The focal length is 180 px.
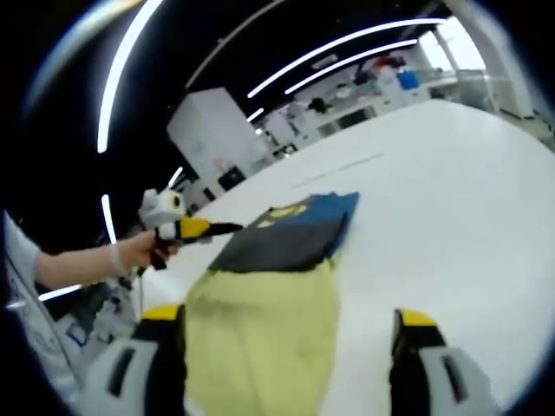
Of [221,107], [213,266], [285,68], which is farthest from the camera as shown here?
[285,68]

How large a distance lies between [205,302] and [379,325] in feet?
0.972

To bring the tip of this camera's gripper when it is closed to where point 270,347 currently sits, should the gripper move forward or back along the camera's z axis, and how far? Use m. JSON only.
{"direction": "forward", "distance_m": 0.032}

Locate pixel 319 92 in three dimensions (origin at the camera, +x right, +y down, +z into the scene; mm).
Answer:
(1154, -4552, 5025)

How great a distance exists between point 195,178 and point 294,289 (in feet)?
12.260

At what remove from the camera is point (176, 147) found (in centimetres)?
300.9

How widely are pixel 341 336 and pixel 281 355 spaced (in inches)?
2.46

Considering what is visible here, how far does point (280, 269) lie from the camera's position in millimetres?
256

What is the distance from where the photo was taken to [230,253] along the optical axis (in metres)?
0.397

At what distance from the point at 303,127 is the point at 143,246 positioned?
2493 millimetres

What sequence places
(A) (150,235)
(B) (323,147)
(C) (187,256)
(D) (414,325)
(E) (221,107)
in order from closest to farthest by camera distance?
(D) (414,325) < (A) (150,235) < (C) (187,256) < (B) (323,147) < (E) (221,107)

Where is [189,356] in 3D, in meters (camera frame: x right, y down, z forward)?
(-0.153, 0.211, 0.200)

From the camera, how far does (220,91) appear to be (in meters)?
2.767

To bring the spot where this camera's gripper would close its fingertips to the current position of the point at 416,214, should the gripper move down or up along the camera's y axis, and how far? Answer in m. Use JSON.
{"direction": "up", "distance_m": 0.067}

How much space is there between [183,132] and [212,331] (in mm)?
3603

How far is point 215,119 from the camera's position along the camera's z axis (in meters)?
2.599

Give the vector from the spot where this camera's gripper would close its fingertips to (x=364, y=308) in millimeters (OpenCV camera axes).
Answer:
(62, 24, 18)

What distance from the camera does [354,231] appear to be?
23.9cm

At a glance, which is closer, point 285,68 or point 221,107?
point 221,107

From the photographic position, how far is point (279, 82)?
4.769m

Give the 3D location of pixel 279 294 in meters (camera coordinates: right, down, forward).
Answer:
(-0.008, 0.090, 0.219)

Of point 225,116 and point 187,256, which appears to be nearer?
point 187,256

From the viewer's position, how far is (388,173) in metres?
0.297

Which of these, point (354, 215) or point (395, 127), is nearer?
point (354, 215)

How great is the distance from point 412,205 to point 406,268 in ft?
0.334

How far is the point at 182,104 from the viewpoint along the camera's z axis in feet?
7.693

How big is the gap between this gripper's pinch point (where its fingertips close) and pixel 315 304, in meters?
0.061
